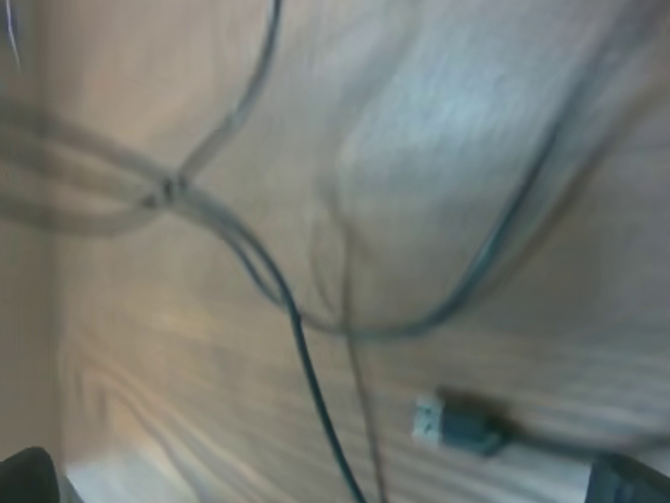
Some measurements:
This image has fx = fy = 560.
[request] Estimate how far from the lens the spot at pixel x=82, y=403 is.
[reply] approx. 70.9 cm
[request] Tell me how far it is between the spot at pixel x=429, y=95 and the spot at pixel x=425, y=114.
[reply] approx. 0.6 cm
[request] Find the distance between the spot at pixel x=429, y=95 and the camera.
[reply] approx. 19.1 cm
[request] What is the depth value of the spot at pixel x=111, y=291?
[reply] approx. 55.4 cm
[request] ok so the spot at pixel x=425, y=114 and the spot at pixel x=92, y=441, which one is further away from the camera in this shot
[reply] the spot at pixel x=92, y=441
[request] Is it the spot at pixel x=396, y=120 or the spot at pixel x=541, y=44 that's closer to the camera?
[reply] the spot at pixel x=541, y=44
